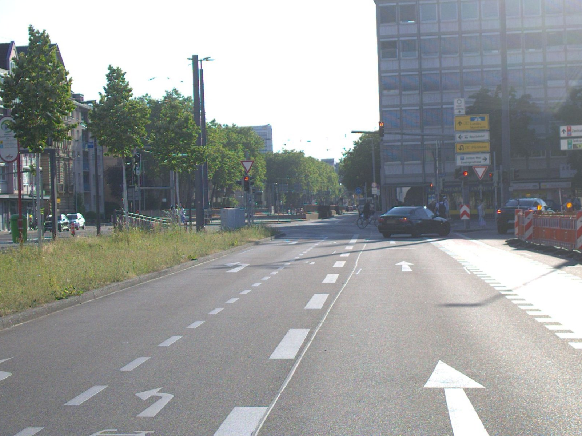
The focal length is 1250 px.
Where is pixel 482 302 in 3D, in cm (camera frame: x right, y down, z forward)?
(301, 132, 1959)

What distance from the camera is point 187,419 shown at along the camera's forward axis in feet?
29.3

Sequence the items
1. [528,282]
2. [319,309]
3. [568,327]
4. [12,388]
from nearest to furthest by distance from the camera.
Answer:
[12,388] < [568,327] < [319,309] < [528,282]

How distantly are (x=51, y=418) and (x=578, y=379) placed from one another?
4.63 m

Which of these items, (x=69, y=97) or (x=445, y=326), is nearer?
(x=445, y=326)

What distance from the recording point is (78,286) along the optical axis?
19973 millimetres

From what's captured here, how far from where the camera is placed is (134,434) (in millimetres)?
8455

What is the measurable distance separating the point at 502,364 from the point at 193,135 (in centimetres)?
3680

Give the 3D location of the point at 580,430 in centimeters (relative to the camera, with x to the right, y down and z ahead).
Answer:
(197, 143, 850)

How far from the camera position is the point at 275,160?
67.7 meters

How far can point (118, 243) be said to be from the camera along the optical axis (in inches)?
1390

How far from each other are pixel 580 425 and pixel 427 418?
107 cm

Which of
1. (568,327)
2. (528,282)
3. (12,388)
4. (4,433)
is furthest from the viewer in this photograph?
(528,282)

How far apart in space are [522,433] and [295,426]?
60.9 inches

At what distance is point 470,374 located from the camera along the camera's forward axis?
11319 millimetres

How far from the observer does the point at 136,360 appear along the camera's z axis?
12411 mm

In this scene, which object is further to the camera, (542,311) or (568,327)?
(542,311)

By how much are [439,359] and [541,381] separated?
169 cm

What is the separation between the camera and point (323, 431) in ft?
27.6

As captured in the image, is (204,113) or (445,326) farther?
(204,113)

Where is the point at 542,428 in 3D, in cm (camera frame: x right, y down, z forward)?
(172, 143, 853)

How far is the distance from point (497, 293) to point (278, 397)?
11.8 meters

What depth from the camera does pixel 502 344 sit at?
13.9m
